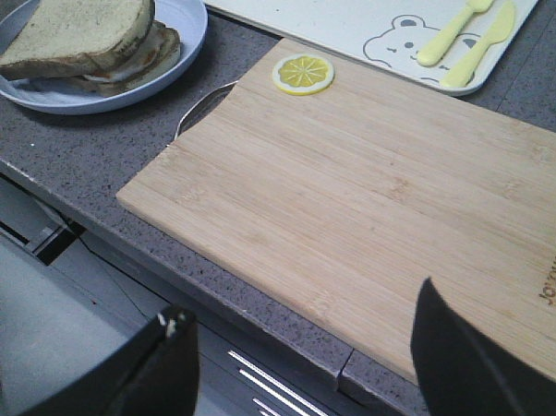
From the end effector fingertips to the sandwich it is thirty-seven centimetres.
